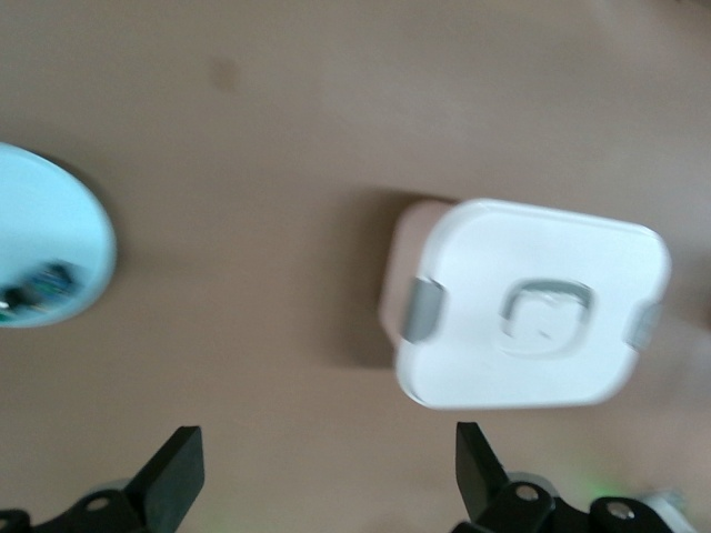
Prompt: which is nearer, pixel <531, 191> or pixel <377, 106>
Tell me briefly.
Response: I'd say pixel <377, 106>.

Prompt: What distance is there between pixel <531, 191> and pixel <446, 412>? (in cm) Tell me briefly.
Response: Looks like 36.8 cm.

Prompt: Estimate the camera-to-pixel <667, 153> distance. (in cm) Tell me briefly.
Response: Approximately 65.7 cm.

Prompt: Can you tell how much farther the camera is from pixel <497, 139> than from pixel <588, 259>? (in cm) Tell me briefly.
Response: It's 8.6 cm farther away.

